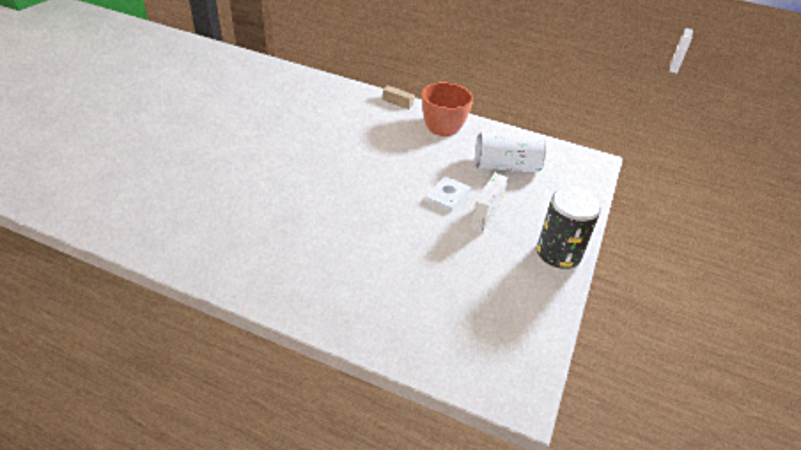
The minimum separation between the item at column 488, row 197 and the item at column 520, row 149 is 71 millimeters.
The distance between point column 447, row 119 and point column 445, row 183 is 154 millimeters.
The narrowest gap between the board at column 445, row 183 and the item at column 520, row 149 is 55 millimeters.
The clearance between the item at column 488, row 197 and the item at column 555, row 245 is 85 millimeters.
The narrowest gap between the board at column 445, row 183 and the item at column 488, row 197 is 39 millimeters.
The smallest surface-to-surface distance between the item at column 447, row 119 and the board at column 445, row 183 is 133 millimeters.
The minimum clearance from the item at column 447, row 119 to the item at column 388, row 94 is 46 millimeters.
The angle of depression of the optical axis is 43°.
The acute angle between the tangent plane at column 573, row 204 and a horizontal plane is 1°.
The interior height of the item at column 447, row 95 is 68 millimeters.
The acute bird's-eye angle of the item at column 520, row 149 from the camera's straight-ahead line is 89°.
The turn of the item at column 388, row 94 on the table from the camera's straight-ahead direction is 63°.
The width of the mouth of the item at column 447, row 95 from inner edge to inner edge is 94 millimeters.
